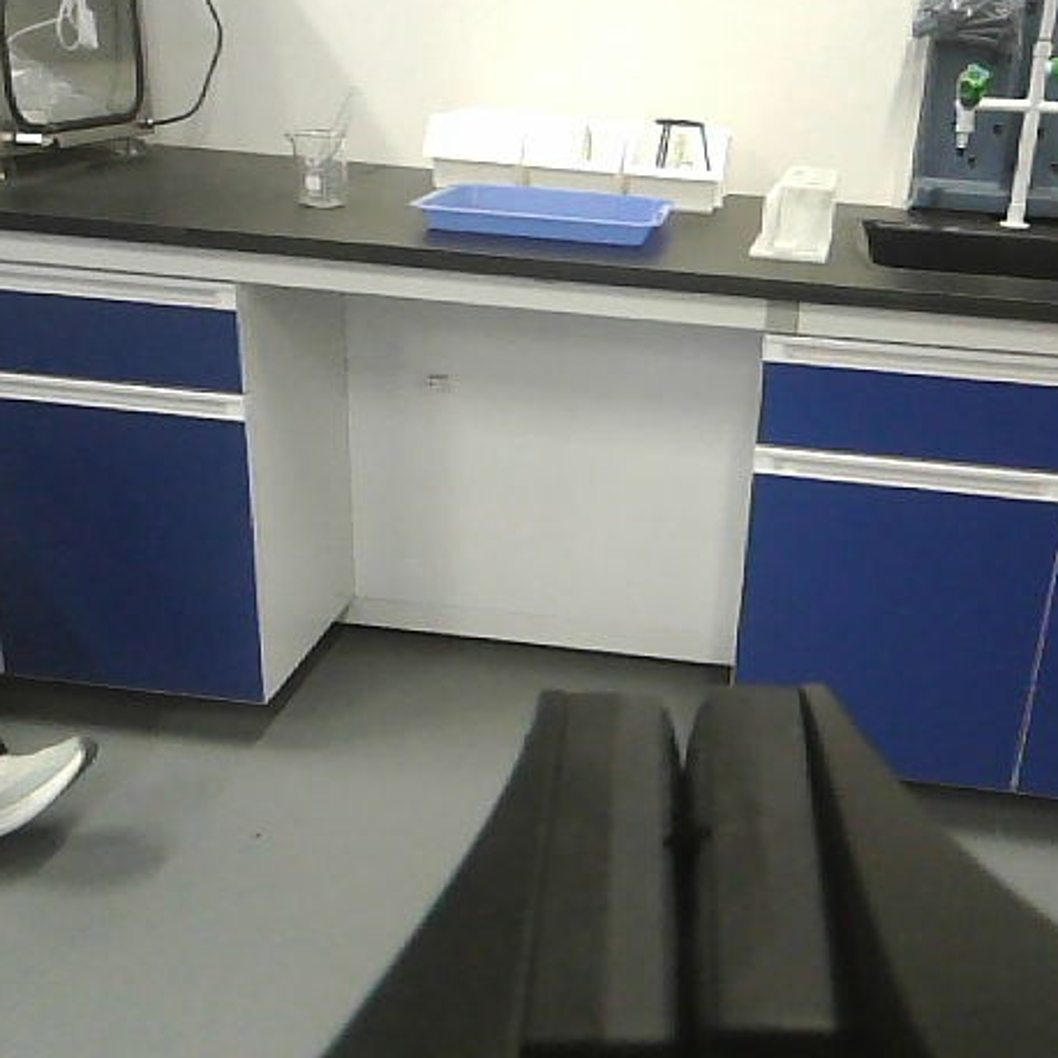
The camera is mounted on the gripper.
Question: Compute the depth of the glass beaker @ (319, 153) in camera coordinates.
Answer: 61.5 in.

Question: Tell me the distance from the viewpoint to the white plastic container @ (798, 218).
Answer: 57.6 in.

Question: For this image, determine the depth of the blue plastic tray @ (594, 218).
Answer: 66.5 in.

